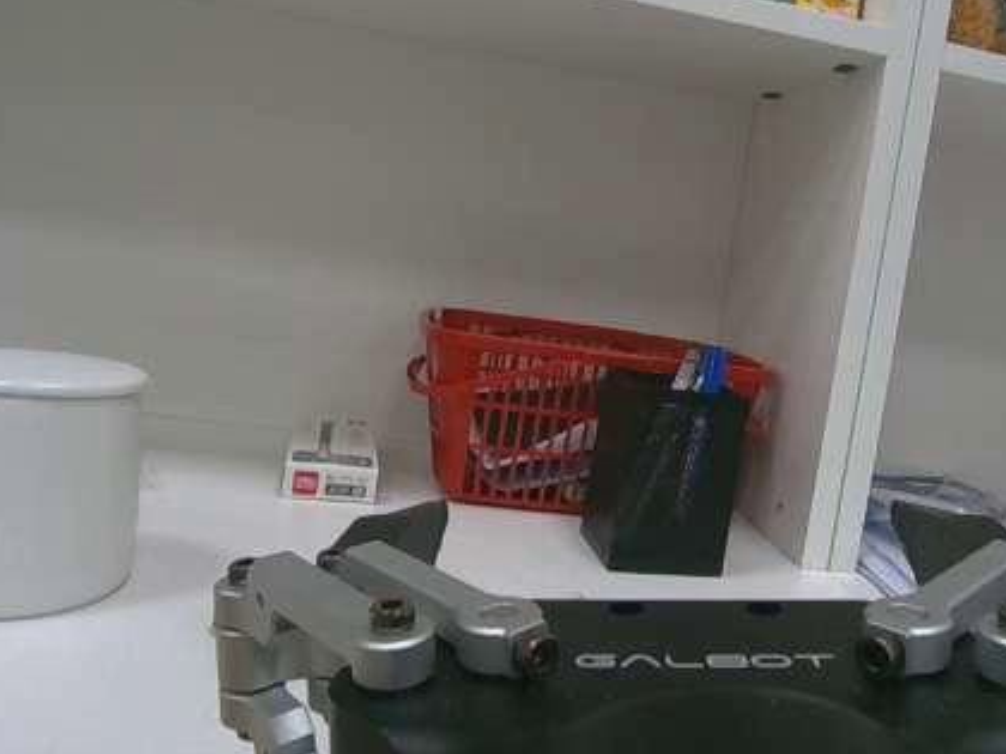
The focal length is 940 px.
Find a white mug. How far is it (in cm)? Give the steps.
Location: (5, 475)
Edge pixels: (9, 350), (9, 616)
Size in pixels = 616 − 350 = 266 px
Physical size ≈ 11.1 cm
Distance = focal length × physical size / size in pixels = 940 × 11.1 / 266 = 39.2 cm
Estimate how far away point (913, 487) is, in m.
0.637
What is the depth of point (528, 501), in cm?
63.5
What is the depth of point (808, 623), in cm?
13.5
